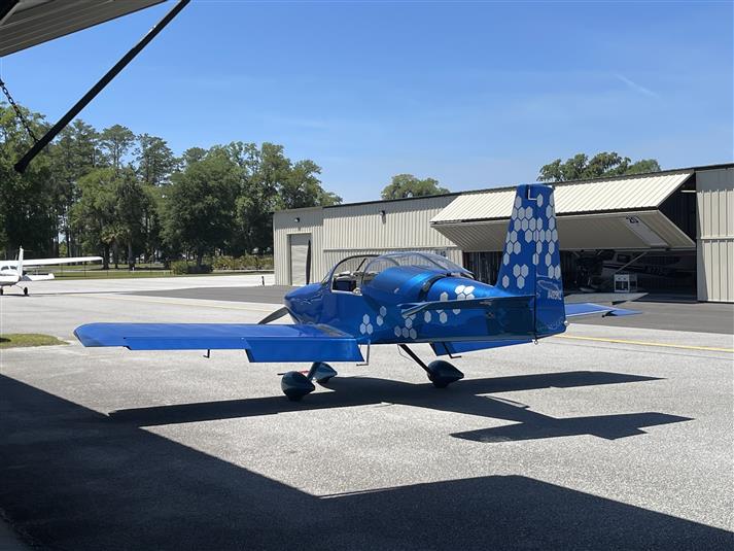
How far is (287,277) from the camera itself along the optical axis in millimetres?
46969

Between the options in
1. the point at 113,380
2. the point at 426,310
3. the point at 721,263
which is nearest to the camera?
the point at 426,310

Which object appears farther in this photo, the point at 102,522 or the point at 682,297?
the point at 682,297

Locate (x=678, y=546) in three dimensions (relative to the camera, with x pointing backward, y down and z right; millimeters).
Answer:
(-4414, 1730, 1993)

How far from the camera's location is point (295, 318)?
10852 mm

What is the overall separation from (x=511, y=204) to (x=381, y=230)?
9.44 meters

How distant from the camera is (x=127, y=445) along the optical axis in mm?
7273

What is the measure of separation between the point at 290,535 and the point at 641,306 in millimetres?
24119

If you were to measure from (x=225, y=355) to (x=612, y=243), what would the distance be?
2078 cm

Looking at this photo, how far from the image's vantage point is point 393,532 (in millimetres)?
4746

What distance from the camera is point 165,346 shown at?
814cm

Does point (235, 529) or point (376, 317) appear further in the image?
point (376, 317)

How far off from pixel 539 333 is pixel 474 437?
1.51 metres

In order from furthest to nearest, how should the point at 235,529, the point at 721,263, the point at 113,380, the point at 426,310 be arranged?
the point at 721,263 → the point at 113,380 → the point at 426,310 → the point at 235,529

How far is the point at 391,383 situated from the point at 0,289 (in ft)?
117

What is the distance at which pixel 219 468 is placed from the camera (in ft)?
20.9

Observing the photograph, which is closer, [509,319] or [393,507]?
[393,507]

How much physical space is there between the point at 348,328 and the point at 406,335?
38.8 inches

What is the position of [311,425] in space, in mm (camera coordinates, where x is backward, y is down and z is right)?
(-8055, 1752, -648)

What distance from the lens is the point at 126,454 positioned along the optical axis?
6.92 metres

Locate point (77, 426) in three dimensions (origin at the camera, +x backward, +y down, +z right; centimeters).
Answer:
(-813, 178, -341)

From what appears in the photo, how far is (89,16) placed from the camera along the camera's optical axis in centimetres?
674

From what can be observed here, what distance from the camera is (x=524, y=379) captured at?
35.7 feet
